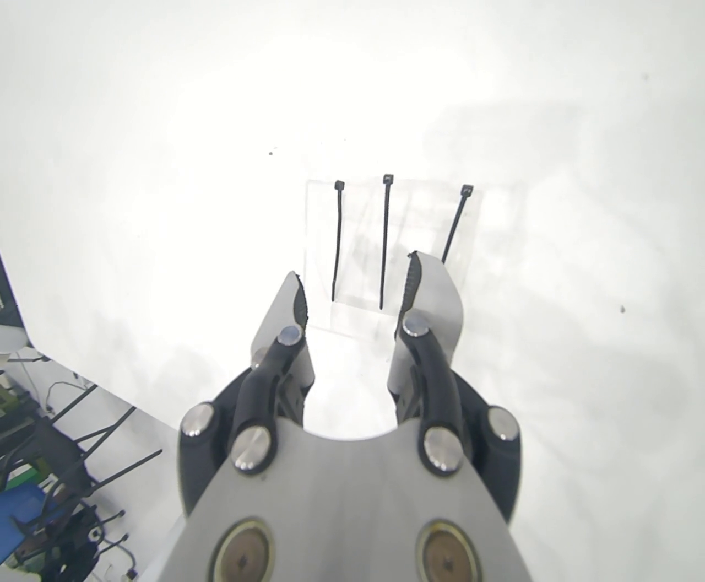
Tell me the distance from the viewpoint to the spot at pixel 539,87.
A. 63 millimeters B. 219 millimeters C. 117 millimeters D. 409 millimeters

C. 117 millimeters

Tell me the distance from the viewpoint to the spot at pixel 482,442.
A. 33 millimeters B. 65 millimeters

B. 65 millimeters

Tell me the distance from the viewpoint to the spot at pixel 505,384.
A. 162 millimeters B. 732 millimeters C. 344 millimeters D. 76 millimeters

A. 162 millimeters

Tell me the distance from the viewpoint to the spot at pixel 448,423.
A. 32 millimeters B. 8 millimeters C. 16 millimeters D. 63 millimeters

D. 63 millimeters

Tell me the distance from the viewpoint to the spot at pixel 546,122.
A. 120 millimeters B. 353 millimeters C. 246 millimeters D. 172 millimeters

A. 120 millimeters

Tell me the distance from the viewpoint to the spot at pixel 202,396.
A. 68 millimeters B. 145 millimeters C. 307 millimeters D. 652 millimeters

C. 307 millimeters

